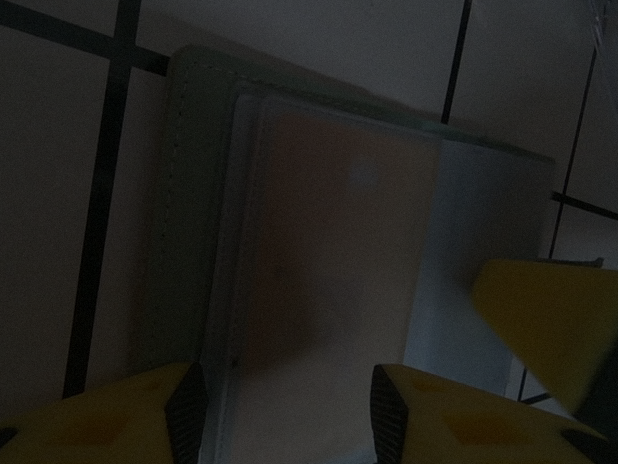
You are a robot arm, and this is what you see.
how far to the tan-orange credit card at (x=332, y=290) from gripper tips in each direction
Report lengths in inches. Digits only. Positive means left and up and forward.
(-0.4, 0.4, 0.8)

